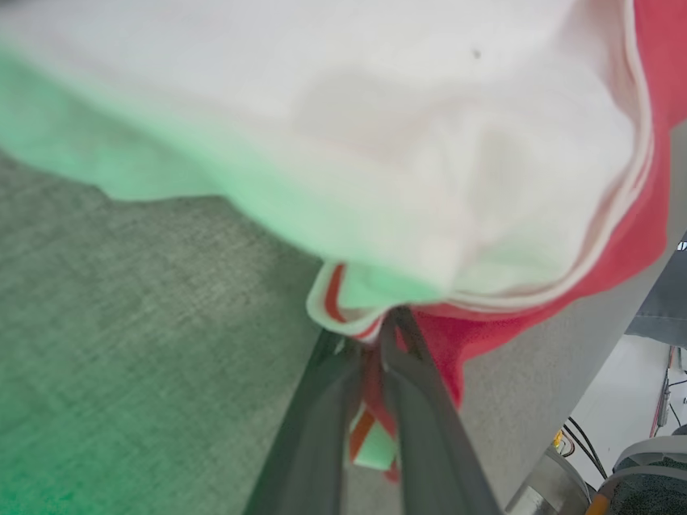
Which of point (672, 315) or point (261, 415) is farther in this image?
point (672, 315)

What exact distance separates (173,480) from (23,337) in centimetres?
4.7

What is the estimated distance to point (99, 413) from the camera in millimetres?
87

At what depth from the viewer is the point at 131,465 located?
9.3cm

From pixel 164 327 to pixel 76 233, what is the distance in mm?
26

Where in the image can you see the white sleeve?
(345,117)

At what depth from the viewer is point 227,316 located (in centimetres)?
9.5

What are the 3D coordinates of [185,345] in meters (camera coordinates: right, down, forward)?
(-0.035, 0.020, 0.092)

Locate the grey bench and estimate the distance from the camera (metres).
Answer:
(23, 344), 0.078 metres

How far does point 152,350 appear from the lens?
8.9 cm

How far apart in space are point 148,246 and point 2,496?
0.189 feet

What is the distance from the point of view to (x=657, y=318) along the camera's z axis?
2.258 ft

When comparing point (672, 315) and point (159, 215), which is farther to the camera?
point (672, 315)

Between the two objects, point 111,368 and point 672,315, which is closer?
point 111,368

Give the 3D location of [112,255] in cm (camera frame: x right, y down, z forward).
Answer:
(-4.6, -0.1, 8.2)

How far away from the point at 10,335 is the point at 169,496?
51 mm

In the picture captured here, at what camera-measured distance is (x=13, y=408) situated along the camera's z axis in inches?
3.15

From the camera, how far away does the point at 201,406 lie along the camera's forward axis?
0.10 metres

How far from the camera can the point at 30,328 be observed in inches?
3.09
